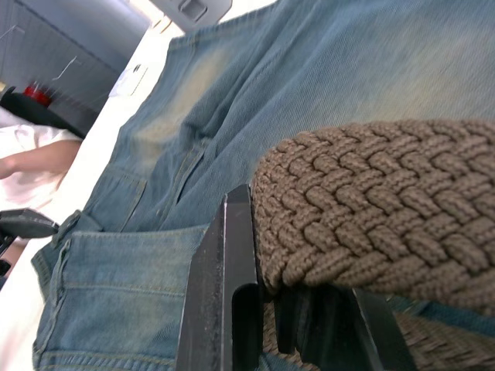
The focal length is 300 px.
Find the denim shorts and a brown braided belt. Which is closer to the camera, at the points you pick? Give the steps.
Denim shorts: at (284, 69), depth ≈ 22.1 cm
Brown braided belt: at (380, 208), depth ≈ 5.6 cm
Compare the depths: 5.6 < 22.1
Answer: brown braided belt
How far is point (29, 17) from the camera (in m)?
0.800
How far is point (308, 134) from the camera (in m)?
0.071
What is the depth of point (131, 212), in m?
0.314
